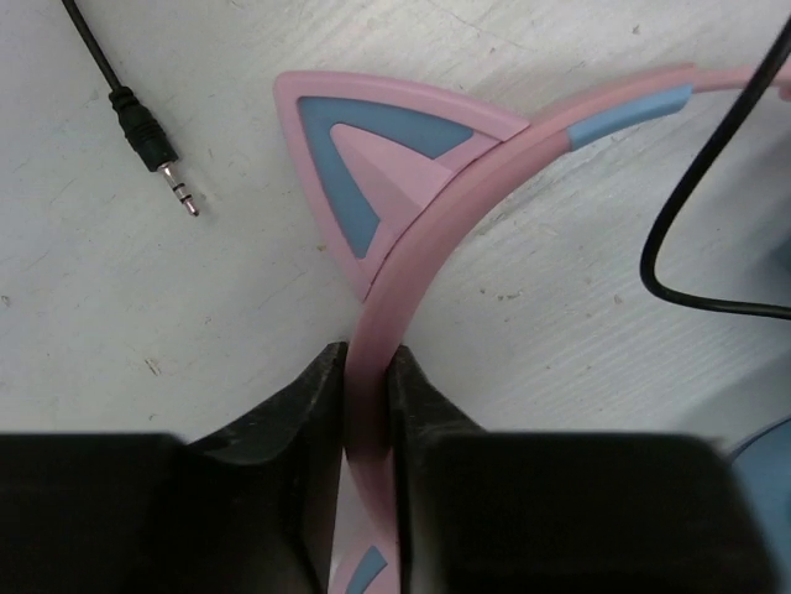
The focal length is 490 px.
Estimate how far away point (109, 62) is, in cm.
11.9
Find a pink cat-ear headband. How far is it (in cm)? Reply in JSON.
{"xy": [404, 163], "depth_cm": 10.6}
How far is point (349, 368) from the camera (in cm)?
12.4
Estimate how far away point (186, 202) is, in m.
0.13
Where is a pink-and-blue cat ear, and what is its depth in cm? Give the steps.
Pixel: (377, 145)
Opposite edges: (297, 72), (432, 199)
Apparent size = √((432 − 297)² + (199 − 72)²) = 185 px
Physical size ≈ 3.9 cm
Distance = focal length × physical size ÷ apparent size = 490 × 3.9 ÷ 185 = 10.3 cm
